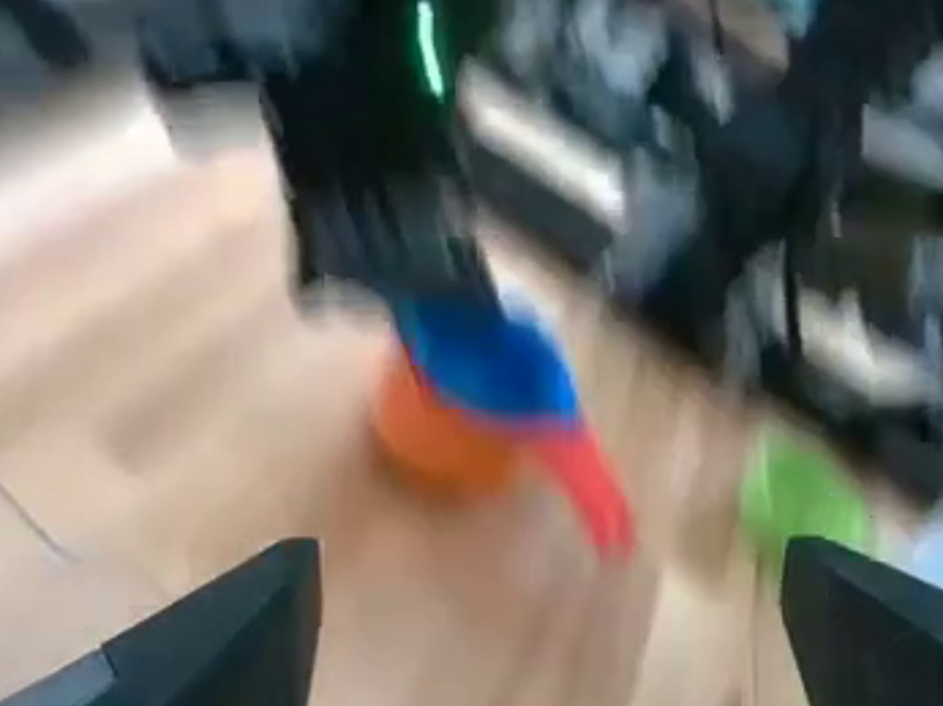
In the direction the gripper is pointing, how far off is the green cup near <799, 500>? Around 37.1 centimetres
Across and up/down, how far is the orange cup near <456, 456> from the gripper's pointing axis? Left 2.3 centimetres, down 8.8 centimetres
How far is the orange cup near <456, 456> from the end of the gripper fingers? Around 27.5 centimetres
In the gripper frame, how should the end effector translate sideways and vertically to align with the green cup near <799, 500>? Right 17.3 centimetres, down 15.9 centimetres
